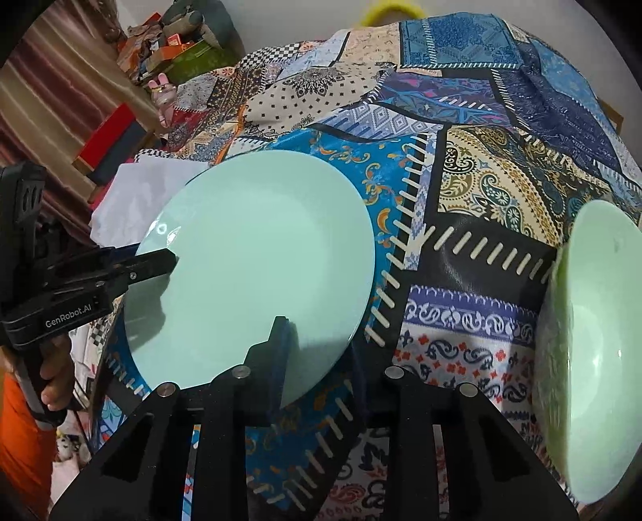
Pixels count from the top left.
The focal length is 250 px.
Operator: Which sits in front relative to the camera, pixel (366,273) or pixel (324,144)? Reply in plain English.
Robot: That would be pixel (366,273).
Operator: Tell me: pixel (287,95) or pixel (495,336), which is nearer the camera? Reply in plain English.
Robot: Pixel (495,336) is nearer the lens.
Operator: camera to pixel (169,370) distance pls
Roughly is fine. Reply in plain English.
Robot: It's roughly 12 centimetres from the lens.
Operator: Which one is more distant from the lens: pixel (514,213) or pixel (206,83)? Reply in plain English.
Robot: Pixel (206,83).
